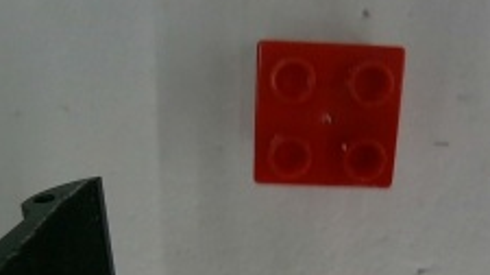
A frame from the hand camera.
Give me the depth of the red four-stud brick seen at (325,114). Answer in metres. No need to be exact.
0.10
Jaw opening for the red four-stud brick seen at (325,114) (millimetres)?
30
